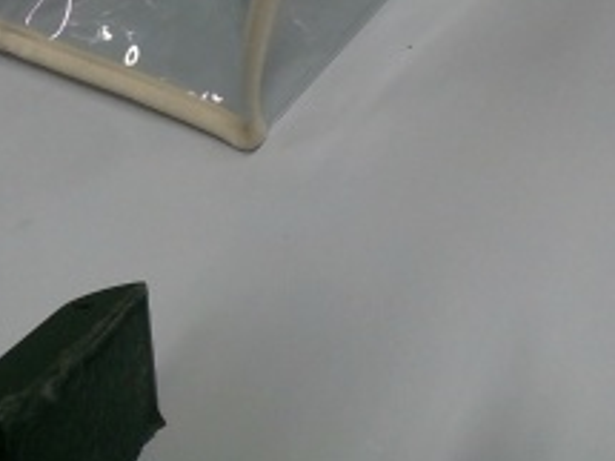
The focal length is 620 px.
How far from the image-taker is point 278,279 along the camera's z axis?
0.627ft

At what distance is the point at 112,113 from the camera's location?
23.8cm

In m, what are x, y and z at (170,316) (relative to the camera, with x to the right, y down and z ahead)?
(-0.039, 0.025, 0.183)

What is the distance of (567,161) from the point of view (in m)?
0.225

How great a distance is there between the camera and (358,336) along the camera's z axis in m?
0.178

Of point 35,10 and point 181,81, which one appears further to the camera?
point 35,10

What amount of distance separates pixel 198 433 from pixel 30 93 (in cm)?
15.3

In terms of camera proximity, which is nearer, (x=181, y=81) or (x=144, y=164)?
(x=144, y=164)

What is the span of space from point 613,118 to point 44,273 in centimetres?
21.3

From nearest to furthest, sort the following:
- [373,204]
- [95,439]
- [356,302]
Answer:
[95,439] < [356,302] < [373,204]

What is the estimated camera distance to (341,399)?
0.166 m

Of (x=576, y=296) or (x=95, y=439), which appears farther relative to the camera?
(x=576, y=296)

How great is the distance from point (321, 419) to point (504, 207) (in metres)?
0.099

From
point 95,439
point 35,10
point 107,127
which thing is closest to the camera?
point 95,439

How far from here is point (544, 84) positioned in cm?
25.3

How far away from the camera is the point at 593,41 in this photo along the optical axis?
0.273m

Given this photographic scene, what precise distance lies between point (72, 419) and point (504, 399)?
0.418ft

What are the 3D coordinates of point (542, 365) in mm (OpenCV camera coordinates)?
(68, 39, 172)

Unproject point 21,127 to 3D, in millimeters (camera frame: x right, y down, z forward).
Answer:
(-101, -36, 232)

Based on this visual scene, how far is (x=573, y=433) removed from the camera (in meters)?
0.159

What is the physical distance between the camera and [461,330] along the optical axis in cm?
18.0

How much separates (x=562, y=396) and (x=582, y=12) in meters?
0.199

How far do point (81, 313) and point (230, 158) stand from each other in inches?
5.70
